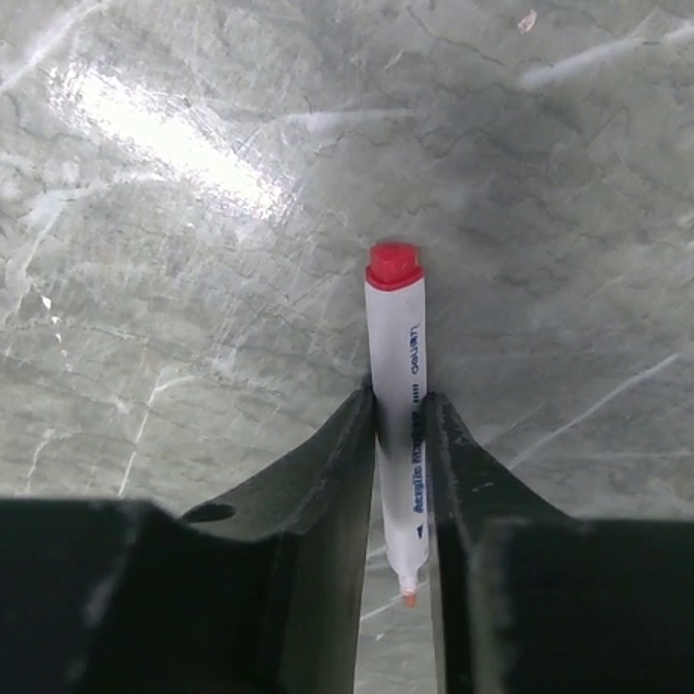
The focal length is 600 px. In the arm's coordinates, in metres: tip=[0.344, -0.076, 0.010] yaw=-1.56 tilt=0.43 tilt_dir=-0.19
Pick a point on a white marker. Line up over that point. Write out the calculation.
White marker: pixel (398, 391)
Where the gripper would land: (401, 403)
Offset right in the picture: about -0.001 m
Offset up in the picture: about 0.008 m
Picture right, in the arm's axes = (cos(yaw), sin(yaw)) = (cos(-1.56), sin(-1.56)) = (0.011, -1.000)
Picture up, in the arm's axes = (-sin(yaw), cos(yaw)) = (1.000, 0.011)
Move = offset right * picture right + offset up * picture up = -0.001 * (0.011, -1.000) + 0.008 * (1.000, 0.011) = (0.008, 0.001) m
Goal = tip + move = (0.344, -0.076) + (0.008, 0.001) = (0.352, -0.075) m
Distance to move = sqrt(0.008^2 + 0.001^2) = 0.008 m
Already lined up (within 0.02 m)? 0.008 < 0.02, so yes
